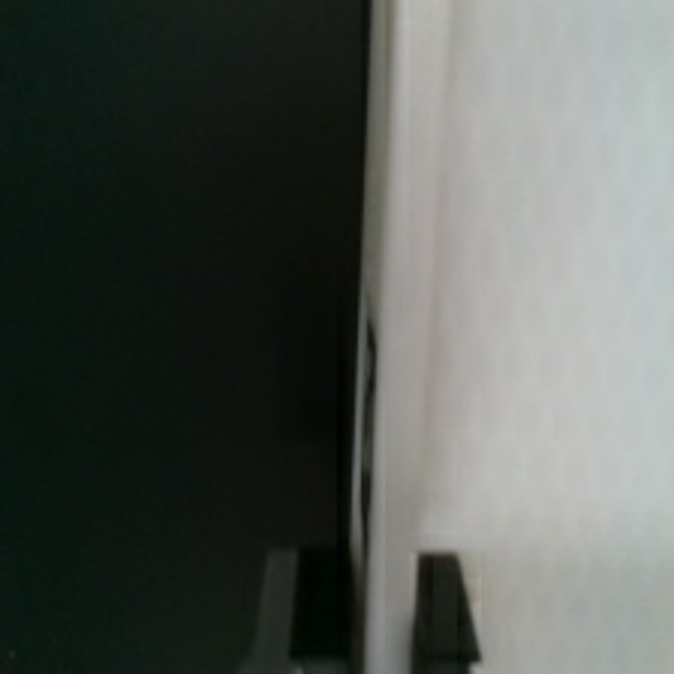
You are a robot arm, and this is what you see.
The estimated depth of the spot at (516, 215) from the camera is 100 mm.
The picture puts the spot at (245, 79) at a depth of 84 mm.
Seen from the camera, the spot at (296, 401) lies at a depth of 92 mm.
The estimated depth of the spot at (299, 323) from the camera is 90 mm.
In camera coordinates, the spot at (528, 588) has a depth of 110 mm.
In camera coordinates, the spot at (31, 353) has a depth of 89 mm.
Looking through the camera, the spot at (127, 428) is about 91 mm away.
